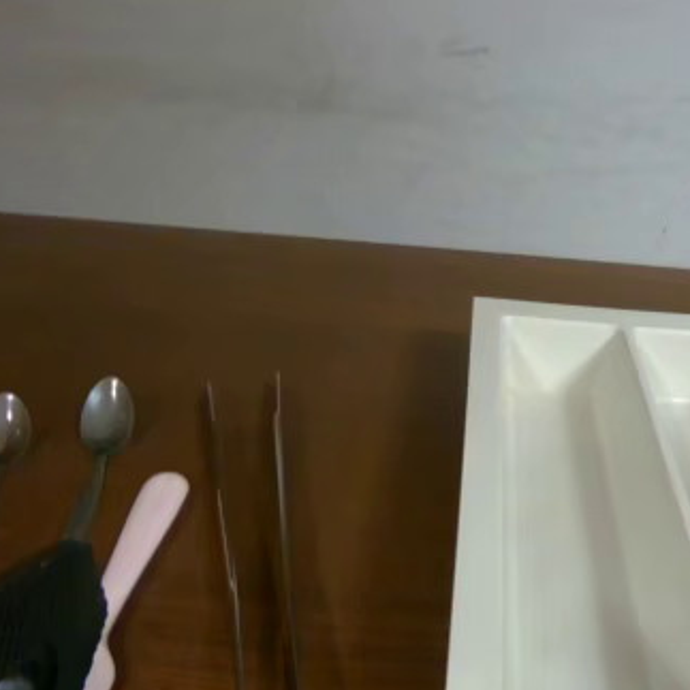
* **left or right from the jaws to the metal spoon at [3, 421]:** Left
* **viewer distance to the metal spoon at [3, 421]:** 36.2 cm
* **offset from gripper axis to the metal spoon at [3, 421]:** Left: 22.8 cm, then down: 13.1 cm
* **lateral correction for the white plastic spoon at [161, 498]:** Left
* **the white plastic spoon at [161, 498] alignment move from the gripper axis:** Left: 13.3 cm, then down: 14.8 cm
